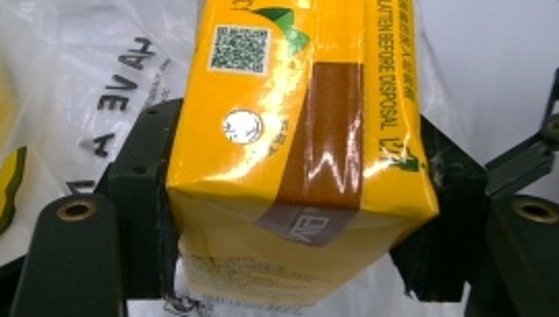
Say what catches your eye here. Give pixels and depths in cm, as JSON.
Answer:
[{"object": "yellow drink carton", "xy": [301, 88], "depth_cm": 7.9}]

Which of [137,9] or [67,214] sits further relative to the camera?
[137,9]

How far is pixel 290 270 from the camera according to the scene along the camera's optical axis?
10.3cm

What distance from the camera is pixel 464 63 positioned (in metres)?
0.304

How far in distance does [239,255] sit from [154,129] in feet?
0.106

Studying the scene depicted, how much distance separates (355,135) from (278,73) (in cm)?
1.7

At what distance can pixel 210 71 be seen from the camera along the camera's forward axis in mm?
79

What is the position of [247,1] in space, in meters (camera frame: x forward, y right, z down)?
(0.086, -0.006, -0.031)

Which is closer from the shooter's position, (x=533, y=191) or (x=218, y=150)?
(x=218, y=150)

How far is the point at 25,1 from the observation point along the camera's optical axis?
0.212 metres

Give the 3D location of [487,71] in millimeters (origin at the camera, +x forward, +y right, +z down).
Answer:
(306, 135, -57)

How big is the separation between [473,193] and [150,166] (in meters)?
0.055

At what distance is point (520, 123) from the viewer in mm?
298

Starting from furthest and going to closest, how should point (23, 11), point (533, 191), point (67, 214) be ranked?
point (533, 191) → point (23, 11) → point (67, 214)

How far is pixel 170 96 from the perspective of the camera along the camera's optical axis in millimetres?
228

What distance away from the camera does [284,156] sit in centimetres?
7.4

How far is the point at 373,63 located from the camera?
84 mm
